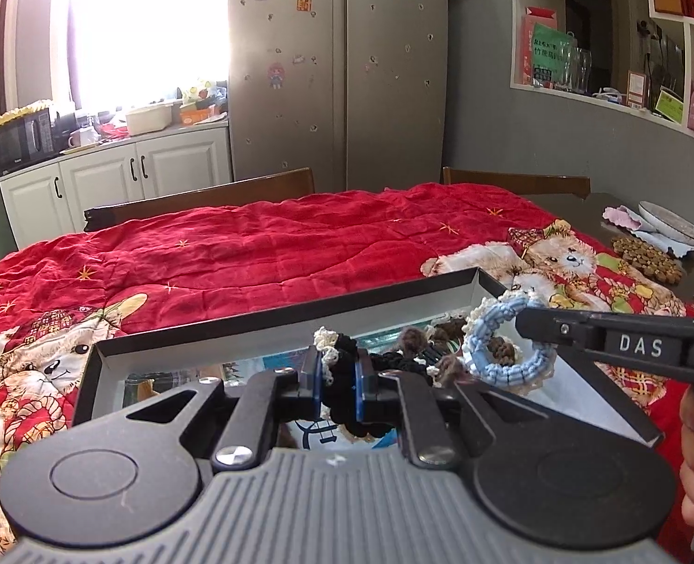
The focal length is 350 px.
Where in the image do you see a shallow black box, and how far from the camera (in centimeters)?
(271, 323), 24.1 centimeters

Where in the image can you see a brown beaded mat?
[646, 260]

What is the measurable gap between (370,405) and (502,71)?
1.409m

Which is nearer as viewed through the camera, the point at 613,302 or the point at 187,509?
the point at 187,509

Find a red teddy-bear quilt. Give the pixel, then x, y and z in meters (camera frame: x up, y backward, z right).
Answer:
(271, 251), at (0.035, -0.384, -0.085)

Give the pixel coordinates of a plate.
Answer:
(672, 220)

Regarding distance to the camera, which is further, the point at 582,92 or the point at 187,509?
the point at 582,92

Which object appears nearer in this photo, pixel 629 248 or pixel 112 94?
pixel 629 248

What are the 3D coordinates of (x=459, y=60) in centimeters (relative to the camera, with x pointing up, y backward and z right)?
(97.1, -124.6, 50.3)

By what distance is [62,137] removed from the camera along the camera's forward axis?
1.211 meters

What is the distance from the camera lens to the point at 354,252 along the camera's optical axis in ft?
1.291

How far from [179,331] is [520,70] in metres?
1.340

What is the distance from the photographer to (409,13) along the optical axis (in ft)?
3.530

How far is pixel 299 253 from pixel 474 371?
245 mm

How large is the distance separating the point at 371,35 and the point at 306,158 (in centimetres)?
56.7

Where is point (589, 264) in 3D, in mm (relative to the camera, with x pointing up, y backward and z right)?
(20, -375, 320)

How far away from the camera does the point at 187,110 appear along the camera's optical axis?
1438mm

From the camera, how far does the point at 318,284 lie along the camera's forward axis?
33.3cm

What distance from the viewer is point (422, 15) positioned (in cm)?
109.3

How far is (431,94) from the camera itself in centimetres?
129.9

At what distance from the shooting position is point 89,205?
53.06 inches
